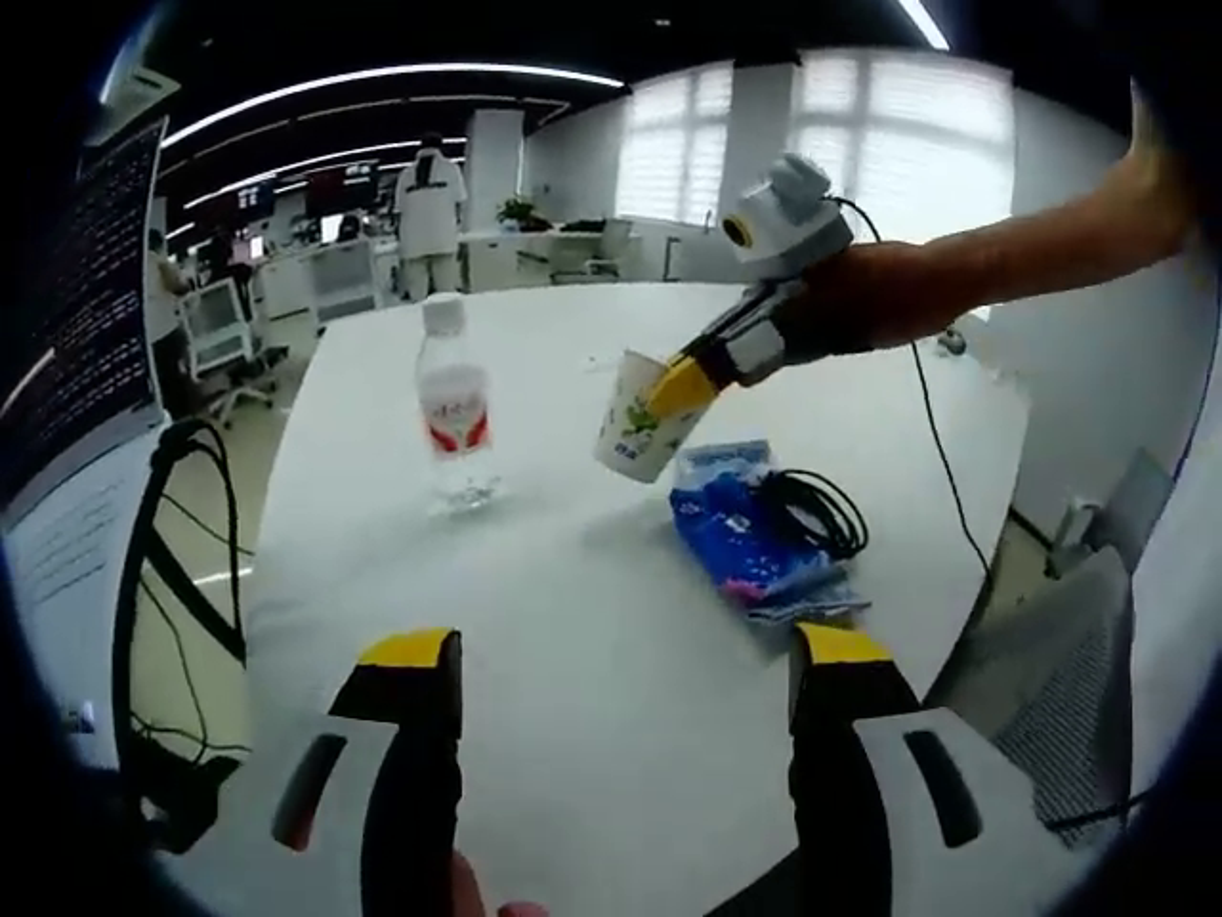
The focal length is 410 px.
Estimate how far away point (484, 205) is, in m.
4.825
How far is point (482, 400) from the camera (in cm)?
28.5
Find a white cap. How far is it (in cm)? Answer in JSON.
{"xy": [443, 306], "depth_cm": 24.2}
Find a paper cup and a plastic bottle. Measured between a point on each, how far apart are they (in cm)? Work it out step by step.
Paper cup: pixel (638, 444), depth ~ 27.8 cm
Plastic bottle: pixel (451, 381), depth ~ 26.2 cm
Difference across the image ~ 13.8 cm
Depth difference = 27.8 - 26.2 = 1.6 cm
Distance = sqrt(difference across the image**2 + depth difference**2) = sqrt(13.8**2 + 1.6**2) = 13.9 cm
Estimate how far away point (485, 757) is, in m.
0.170
